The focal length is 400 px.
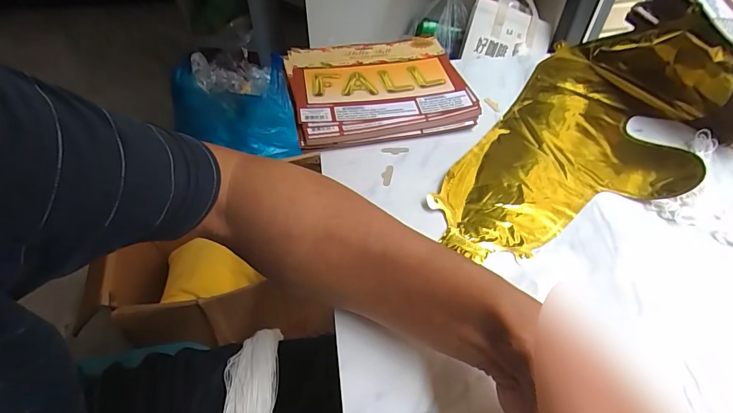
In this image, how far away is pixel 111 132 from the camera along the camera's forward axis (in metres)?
0.221

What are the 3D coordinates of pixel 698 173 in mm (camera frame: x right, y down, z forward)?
(305, -31, 366)

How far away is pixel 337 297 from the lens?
0.880 feet

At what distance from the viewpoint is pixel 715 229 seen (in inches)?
13.65

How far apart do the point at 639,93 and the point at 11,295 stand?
2.015 ft

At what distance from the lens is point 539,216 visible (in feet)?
1.192

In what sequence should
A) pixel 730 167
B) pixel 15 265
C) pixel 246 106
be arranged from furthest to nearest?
pixel 246 106
pixel 730 167
pixel 15 265

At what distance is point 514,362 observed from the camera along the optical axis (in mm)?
198

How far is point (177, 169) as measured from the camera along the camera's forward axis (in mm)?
248

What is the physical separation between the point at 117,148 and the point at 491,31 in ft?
2.797

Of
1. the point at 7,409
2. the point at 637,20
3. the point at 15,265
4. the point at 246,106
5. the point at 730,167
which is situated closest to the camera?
the point at 15,265

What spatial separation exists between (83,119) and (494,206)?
0.314 meters

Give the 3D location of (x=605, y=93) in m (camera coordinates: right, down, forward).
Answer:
(0.292, -0.138, 0.488)

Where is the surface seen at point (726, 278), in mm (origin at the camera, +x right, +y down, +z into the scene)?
(290, 58, 321)

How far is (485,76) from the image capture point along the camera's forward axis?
0.538 metres

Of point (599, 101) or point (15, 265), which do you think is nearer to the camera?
point (15, 265)

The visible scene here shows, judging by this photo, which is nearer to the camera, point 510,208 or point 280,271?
point 280,271

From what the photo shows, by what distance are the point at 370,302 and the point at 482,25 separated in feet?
2.605

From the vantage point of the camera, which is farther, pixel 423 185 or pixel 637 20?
pixel 637 20

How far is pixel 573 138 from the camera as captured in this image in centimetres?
43.4

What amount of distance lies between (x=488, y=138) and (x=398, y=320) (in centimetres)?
25.1

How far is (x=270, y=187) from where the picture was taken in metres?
0.270
